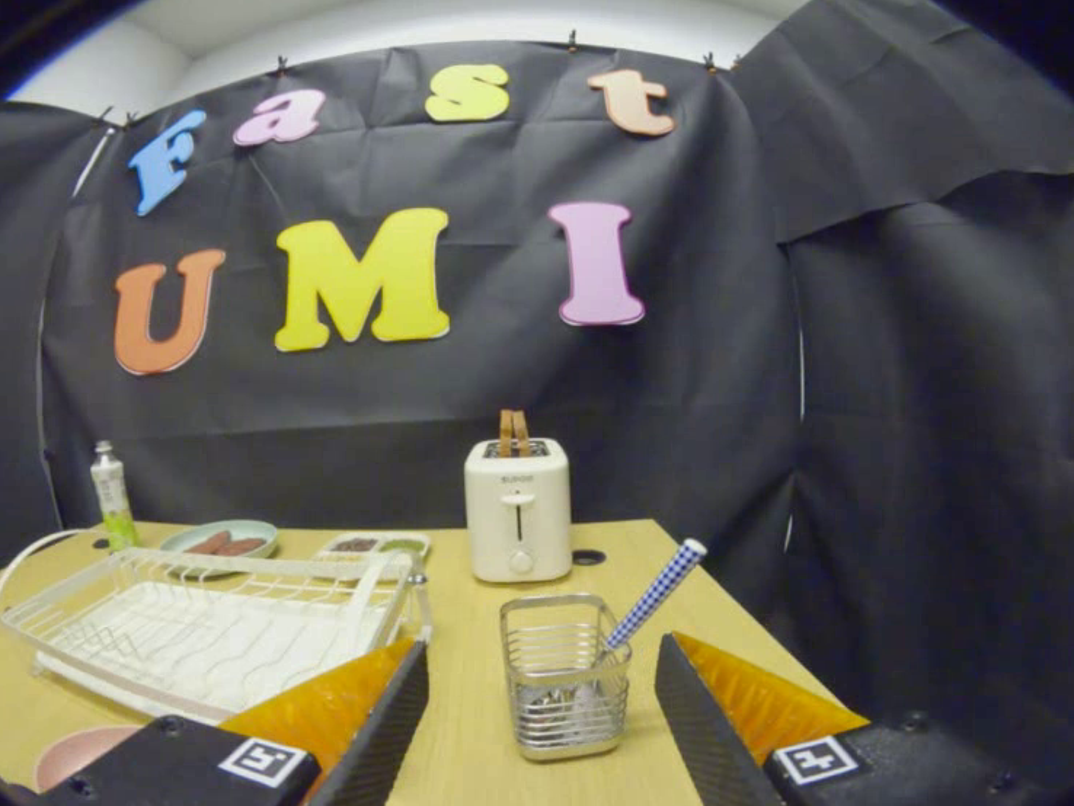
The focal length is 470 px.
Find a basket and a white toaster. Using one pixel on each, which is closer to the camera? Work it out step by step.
Basket: pixel (562, 677), depth ≈ 23.4 cm
White toaster: pixel (517, 509), depth ≈ 52.0 cm
Depths: 23.4 < 52.0
Closer: basket
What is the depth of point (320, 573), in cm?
42.7
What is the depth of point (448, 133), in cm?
73.5
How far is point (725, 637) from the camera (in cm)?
37.5
